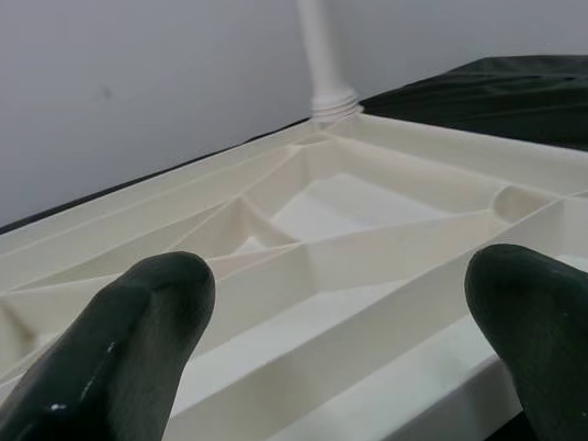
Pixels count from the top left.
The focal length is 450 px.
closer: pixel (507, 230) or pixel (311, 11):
Pixel (507, 230)
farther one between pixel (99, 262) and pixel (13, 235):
Pixel (13, 235)
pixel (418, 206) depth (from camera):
11 inches
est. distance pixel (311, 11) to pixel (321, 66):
2 inches
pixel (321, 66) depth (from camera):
17 inches
